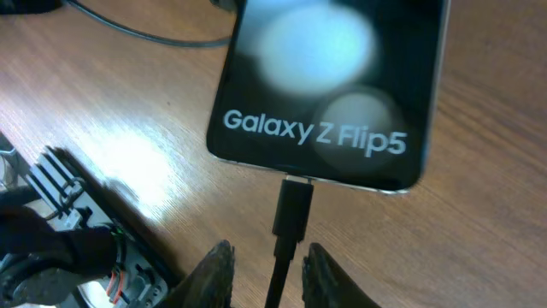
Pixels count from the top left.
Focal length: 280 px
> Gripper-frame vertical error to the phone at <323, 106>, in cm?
up: 4.8
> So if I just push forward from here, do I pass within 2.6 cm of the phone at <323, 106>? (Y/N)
N.
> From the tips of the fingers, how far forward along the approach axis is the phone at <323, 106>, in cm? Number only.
1.5
